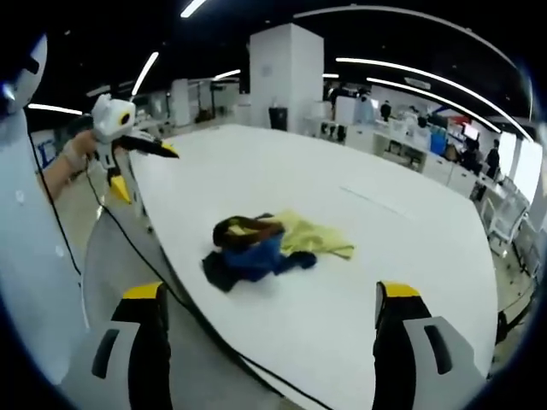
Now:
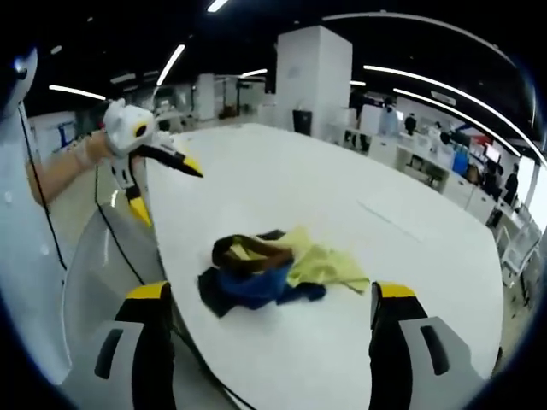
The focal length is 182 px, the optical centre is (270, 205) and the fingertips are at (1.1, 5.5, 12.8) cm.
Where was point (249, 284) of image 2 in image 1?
[248, 254]
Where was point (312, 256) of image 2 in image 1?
[300, 230]
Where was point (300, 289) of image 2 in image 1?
[293, 259]
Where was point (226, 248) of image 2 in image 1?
[226, 229]
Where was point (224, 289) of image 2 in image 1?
[228, 262]
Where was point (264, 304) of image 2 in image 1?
[263, 275]
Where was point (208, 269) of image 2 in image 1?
[210, 253]
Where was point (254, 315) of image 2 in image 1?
[255, 287]
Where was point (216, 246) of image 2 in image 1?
[216, 229]
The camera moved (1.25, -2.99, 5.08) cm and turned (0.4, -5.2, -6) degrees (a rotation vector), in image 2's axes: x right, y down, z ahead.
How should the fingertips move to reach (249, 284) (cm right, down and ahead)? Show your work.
Match in image 1: (248, 254)
Lens distortion: too large to triangulate
Estimated depth ≈ 22.7 cm
Right of the camera ≈ -2.7 cm
Down from the camera ≈ 10.6 cm
Offset = (right, down, depth) - fingertips = (-2.7, 10.6, 22.7) - (1.1, 5.5, 12.8) = (-3.8, 5.1, 9.9) cm
Between the fingers? no
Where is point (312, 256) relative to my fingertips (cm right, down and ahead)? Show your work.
Match in image 1: (300, 230)
Lens distortion: too large to triangulate
Estimated depth ≈ 29.3 cm
Right of the camera ≈ 7.1 cm
Down from the camera ≈ 8.7 cm
Offset = (right, down, depth) - fingertips = (7.1, 8.7, 29.3) - (1.1, 5.5, 12.8) = (6.0, 3.2, 16.5) cm
Between the fingers? no
